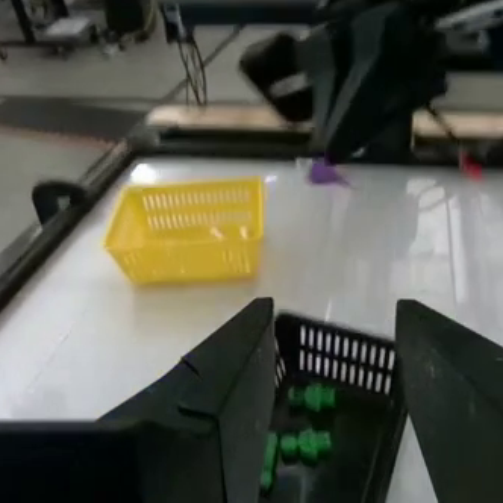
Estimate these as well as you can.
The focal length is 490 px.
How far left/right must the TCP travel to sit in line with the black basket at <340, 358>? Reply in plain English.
About 2.5 centimetres to the right, I think.
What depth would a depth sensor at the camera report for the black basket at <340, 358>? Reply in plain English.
Roughly 37.1 centimetres from the viewpoint.
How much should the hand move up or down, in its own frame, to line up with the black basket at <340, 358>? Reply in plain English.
Shift 15.9 centimetres down.
